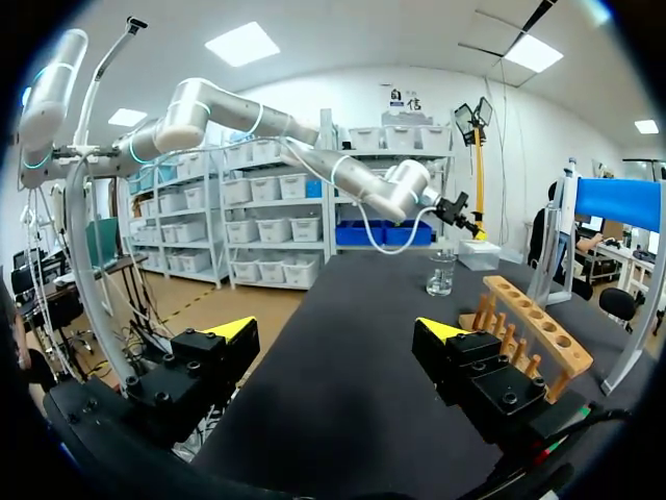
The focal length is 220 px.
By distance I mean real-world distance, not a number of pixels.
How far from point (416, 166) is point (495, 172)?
2.23 meters

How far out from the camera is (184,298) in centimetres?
198.0

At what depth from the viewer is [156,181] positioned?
2.26 meters

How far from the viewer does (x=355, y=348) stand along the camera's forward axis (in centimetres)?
29.1

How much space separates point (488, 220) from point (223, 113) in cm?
263.7

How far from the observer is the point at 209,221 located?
2157 millimetres

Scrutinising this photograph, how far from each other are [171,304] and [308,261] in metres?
1.62

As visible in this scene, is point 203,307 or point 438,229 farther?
point 438,229

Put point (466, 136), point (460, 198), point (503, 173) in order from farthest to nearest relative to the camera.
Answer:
point (503, 173)
point (466, 136)
point (460, 198)

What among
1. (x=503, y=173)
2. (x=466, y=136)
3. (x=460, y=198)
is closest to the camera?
(x=460, y=198)

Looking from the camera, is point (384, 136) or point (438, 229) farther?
point (438, 229)

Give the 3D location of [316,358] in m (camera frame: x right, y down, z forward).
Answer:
(-0.028, 0.158, 0.270)

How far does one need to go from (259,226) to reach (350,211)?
995 millimetres

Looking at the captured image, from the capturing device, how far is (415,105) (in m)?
2.03

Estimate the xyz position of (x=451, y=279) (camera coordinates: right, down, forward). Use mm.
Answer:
(243, 78, 421)

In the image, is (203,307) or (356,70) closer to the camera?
(203,307)

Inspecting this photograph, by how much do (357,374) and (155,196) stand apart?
3424 mm

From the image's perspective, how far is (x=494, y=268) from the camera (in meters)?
0.53

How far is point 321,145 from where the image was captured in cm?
181.3

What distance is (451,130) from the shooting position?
161.8 cm

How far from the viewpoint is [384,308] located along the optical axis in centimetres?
40.1

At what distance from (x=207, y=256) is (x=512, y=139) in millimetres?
4267

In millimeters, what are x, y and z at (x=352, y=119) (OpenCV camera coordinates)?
(167, -1392, 2192)
